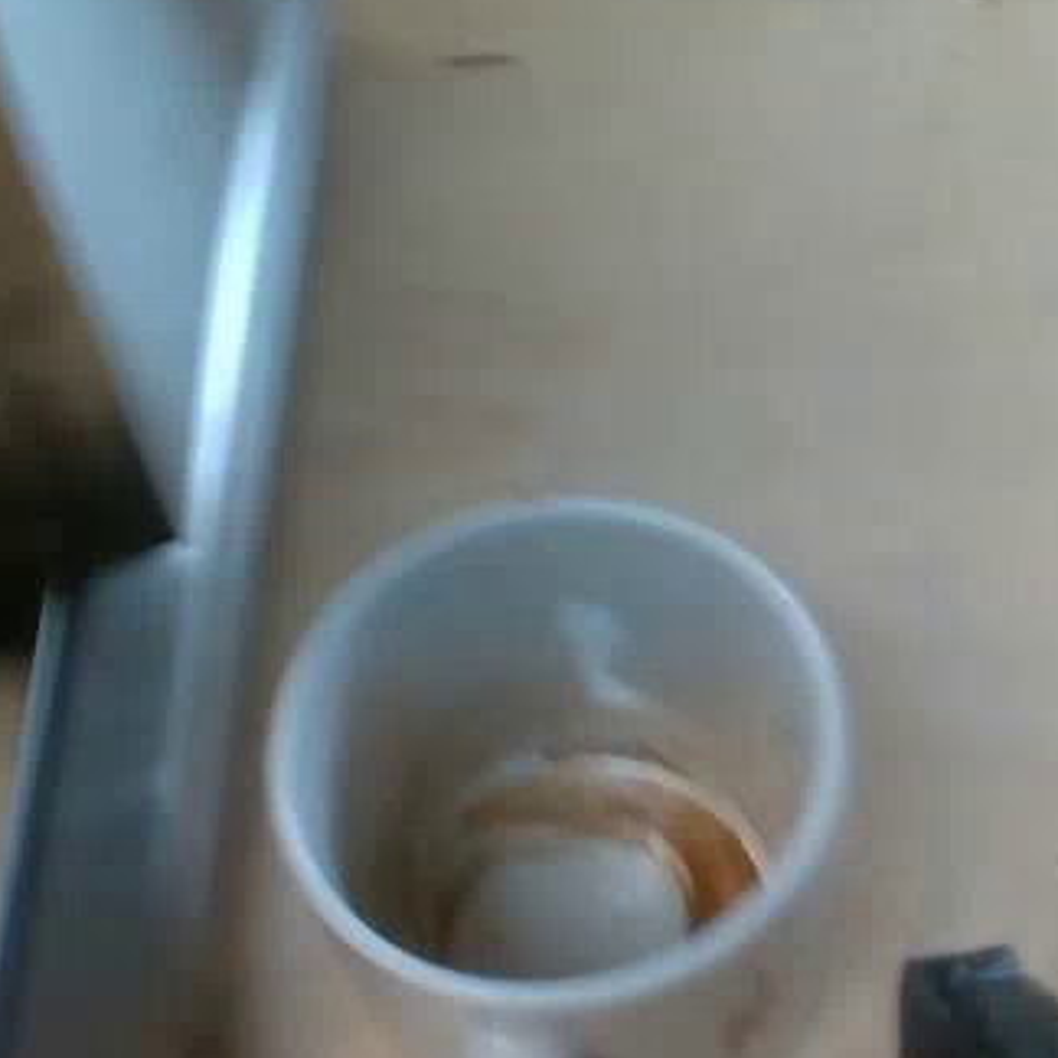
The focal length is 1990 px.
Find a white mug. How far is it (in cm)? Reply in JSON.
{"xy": [563, 631], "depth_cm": 32.4}
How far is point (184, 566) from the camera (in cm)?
35.9
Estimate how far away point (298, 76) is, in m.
0.43
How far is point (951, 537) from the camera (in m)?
0.40
